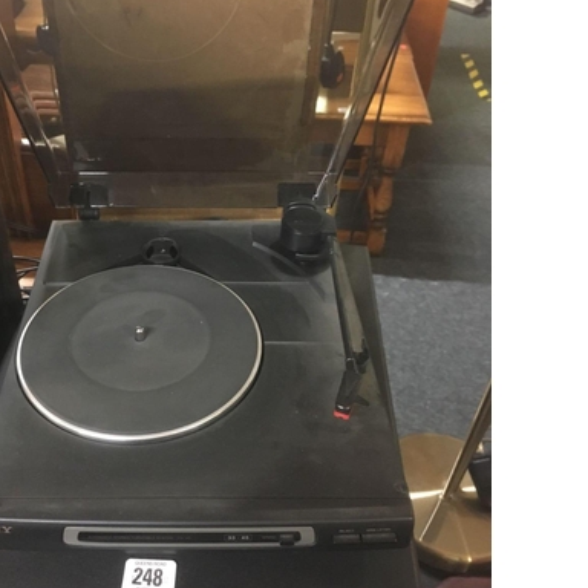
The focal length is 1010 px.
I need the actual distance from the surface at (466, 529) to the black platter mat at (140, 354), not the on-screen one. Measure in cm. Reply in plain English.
The surface at (466, 529) and the black platter mat at (140, 354) are 56.6 centimeters apart.
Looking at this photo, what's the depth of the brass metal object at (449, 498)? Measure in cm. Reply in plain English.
Seen from the camera, the brass metal object at (449, 498) lies at a depth of 121.9 centimeters.
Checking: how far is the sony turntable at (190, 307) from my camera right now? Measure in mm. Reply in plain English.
Looking through the camera, the sony turntable at (190, 307) is about 883 millimeters away.
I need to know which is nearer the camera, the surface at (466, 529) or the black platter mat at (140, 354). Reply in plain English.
From the camera's viewpoint, the closer of the surface at (466, 529) and the black platter mat at (140, 354) is the black platter mat at (140, 354).
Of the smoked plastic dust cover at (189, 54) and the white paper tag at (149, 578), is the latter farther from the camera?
Nope.
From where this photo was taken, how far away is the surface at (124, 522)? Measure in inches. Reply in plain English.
The surface at (124, 522) is at a depth of 29.0 inches.
